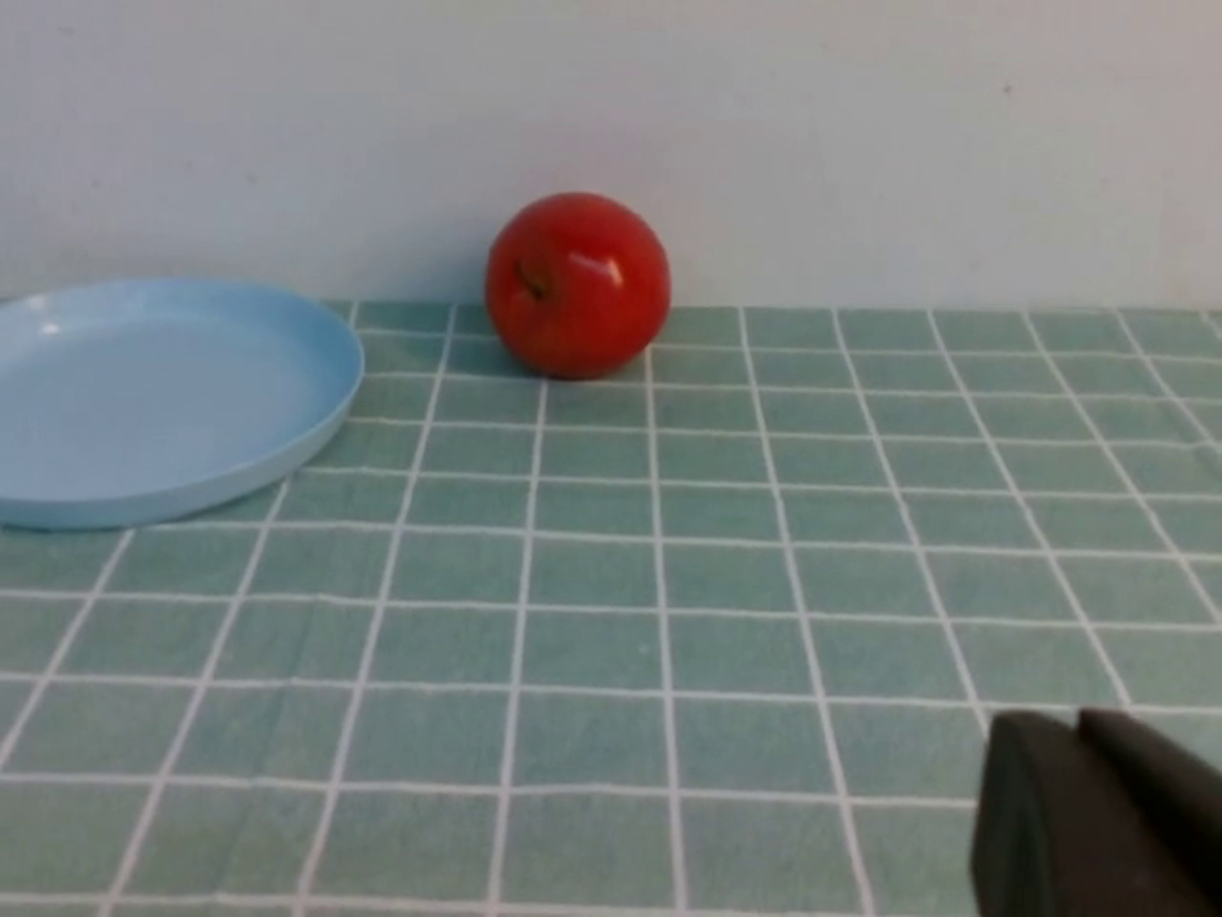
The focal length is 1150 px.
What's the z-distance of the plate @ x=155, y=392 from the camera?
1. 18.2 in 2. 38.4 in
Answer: 1
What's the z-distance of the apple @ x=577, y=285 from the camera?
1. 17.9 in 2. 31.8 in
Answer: 1
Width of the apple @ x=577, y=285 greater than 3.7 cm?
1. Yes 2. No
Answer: 1
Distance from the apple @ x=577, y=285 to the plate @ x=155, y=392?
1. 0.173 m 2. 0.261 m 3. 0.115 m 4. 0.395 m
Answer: 1
